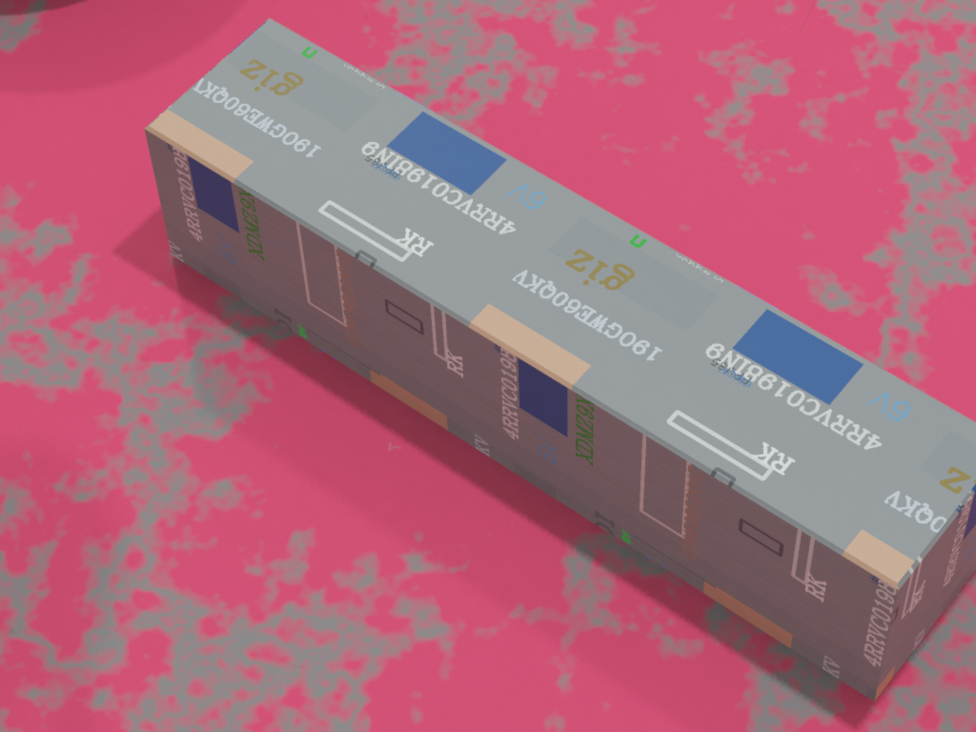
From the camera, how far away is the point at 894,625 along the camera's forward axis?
476 mm

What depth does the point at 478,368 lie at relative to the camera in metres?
0.511

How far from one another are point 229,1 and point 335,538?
169 millimetres

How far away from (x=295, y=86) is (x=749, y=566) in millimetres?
151

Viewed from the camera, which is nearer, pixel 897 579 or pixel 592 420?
pixel 897 579

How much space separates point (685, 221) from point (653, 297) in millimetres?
77

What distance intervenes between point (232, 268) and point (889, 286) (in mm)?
155

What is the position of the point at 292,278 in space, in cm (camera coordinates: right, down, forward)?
(-4.4, -2.0, 54.0)

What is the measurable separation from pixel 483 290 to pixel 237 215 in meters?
0.065

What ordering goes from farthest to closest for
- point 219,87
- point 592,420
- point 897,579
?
point 219,87 → point 592,420 → point 897,579

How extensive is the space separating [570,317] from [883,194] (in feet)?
0.378

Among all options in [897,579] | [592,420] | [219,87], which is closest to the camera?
[897,579]

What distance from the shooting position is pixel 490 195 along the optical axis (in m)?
0.522

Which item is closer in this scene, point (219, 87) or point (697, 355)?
point (697, 355)

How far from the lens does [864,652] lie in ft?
1.598

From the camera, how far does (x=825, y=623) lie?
0.489 meters

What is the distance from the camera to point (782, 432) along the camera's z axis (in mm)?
483

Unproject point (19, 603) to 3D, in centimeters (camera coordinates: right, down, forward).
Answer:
(-10.2, 5.2, 51.9)

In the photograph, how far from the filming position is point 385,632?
512 mm

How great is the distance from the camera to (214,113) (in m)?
0.538

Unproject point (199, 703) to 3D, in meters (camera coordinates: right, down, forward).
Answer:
(-0.061, 0.071, 0.503)

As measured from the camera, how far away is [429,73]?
0.607 m
